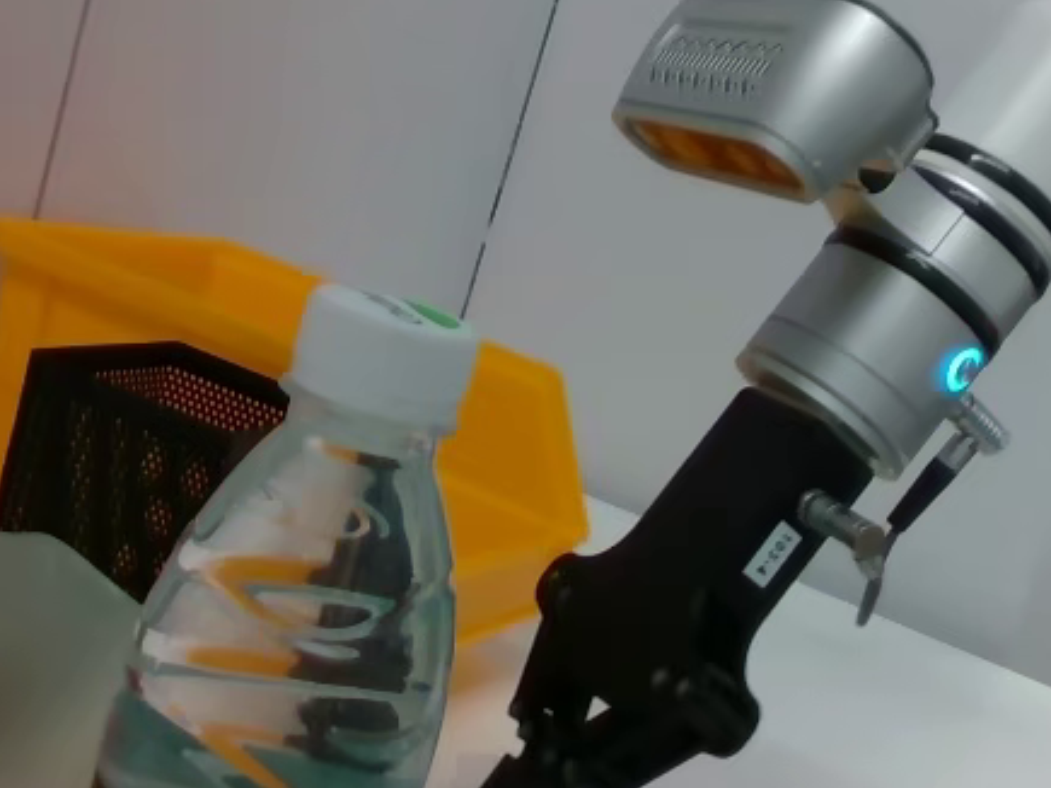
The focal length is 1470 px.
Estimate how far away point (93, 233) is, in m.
0.591
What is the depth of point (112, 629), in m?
0.407
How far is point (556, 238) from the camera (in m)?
0.942
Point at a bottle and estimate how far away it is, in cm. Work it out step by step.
Position in the image: (281, 704)
Endpoints: (144, 612), (443, 693)
Apparent size = √((443 − 144)² + (693 − 612)²) = 310 px
True size ≈ 5.5 cm
Distance from the camera = focal length × true size / apparent size = 1470 × 5.5 / 310 = 26.1 cm
